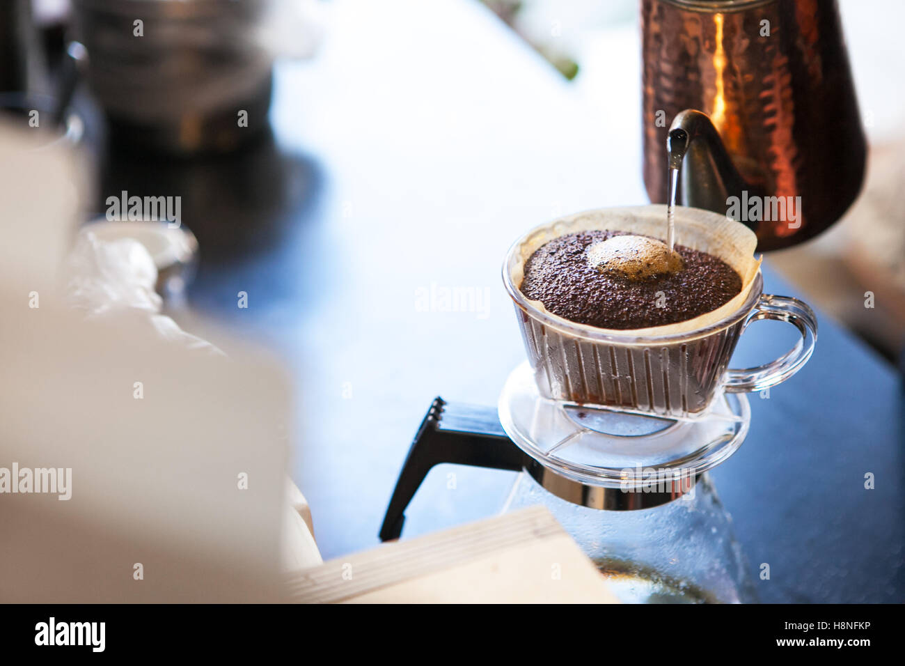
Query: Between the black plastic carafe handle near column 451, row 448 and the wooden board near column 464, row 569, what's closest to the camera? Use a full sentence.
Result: Between the black plastic carafe handle near column 451, row 448 and the wooden board near column 464, row 569, the one more in the foreground is the wooden board.
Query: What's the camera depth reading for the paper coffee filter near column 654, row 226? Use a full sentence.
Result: The depth of the paper coffee filter near column 654, row 226 is 64.3 centimeters.
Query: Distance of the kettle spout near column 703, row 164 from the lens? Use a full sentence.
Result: The scene depth at the kettle spout near column 703, row 164 is 67.2 centimeters.
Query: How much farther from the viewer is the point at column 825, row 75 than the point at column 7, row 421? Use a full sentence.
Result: Taking the point at column 7, row 421 as the reference, the point at column 825, row 75 is farther away by 28.4 centimeters.
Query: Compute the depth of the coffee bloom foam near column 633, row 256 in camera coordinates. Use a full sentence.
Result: The coffee bloom foam near column 633, row 256 appears at a camera distance of 61.2 centimeters.
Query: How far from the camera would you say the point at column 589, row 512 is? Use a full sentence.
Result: The depth of the point at column 589, row 512 is 66.4 centimeters.
